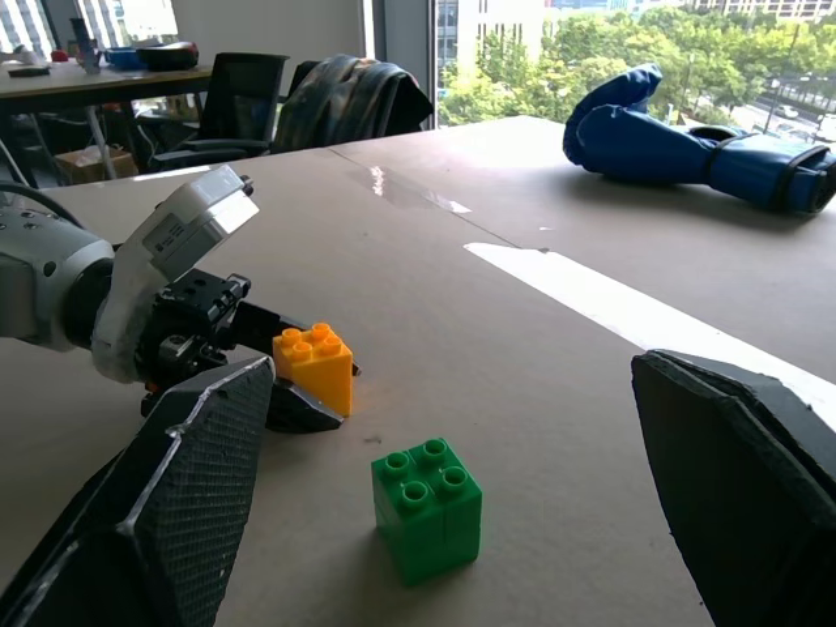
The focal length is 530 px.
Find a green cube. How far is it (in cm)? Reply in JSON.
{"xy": [426, 507], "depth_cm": 17.6}
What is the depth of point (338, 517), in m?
0.216
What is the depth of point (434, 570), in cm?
19.0
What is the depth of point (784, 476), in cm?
6.1
